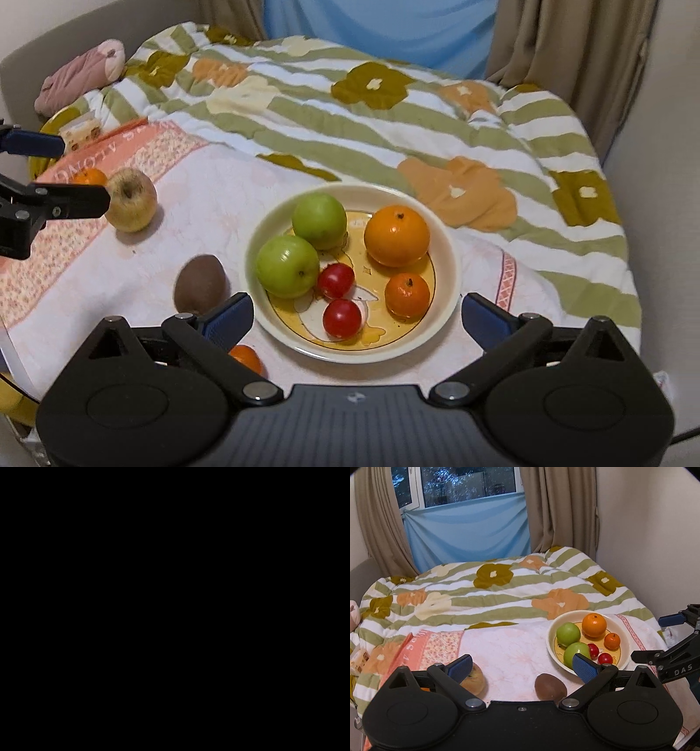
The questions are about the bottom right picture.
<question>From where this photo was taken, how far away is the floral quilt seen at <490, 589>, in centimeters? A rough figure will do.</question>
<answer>92 centimeters</answer>
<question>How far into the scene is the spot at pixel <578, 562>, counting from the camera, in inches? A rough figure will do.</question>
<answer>42 inches</answer>
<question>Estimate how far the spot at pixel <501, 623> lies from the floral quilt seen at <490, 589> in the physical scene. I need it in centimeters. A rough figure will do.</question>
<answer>28 centimeters</answer>
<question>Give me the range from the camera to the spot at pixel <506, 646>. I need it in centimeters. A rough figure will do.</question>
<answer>37 centimeters</answer>
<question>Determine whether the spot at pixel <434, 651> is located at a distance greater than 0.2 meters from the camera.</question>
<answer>yes</answer>
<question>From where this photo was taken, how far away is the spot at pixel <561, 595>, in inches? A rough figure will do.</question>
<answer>33 inches</answer>
